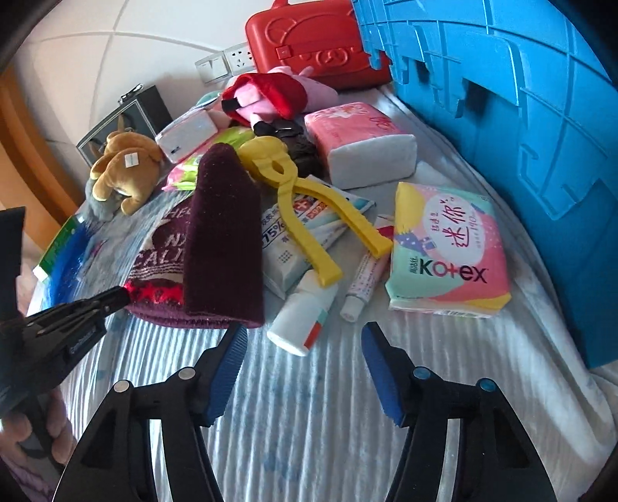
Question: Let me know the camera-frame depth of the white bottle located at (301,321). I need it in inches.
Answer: 5

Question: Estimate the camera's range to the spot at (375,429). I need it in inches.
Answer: 4

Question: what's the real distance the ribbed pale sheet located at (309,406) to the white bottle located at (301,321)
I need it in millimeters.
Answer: 52

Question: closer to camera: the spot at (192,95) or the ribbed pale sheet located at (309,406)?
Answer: ribbed pale sheet located at (309,406)

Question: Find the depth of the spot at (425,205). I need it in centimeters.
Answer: 13

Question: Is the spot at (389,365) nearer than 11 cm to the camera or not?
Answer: yes

